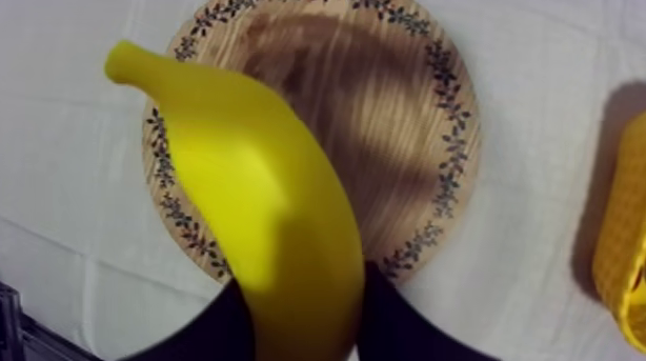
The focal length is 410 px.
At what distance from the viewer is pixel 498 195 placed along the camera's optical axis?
33.6 centimetres

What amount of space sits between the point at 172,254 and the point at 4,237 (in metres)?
0.286

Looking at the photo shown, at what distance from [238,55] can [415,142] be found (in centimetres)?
17.5

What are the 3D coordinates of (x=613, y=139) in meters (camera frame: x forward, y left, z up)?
(0.314, -0.275, 0.040)

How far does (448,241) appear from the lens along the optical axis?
1.136 ft

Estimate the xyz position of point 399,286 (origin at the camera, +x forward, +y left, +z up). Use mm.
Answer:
(357, -69, -96)

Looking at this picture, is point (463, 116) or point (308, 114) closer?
point (463, 116)

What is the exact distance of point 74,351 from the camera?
424 millimetres

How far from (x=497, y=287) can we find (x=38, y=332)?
573mm

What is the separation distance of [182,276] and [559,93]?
40.2cm

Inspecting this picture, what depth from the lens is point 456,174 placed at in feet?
1.069

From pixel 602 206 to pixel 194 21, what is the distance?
1.395ft

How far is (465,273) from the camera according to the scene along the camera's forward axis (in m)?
0.347

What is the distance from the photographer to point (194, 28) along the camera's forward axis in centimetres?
35.3

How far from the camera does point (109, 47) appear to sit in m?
0.380

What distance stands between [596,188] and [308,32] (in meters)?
0.302

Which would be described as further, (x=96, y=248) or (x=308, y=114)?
(x=96, y=248)

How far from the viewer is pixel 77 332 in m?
0.420

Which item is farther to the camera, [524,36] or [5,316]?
[5,316]

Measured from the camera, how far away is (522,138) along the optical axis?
1.078 ft

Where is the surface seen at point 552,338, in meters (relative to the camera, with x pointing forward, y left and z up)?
(0.339, -0.230, -0.157)
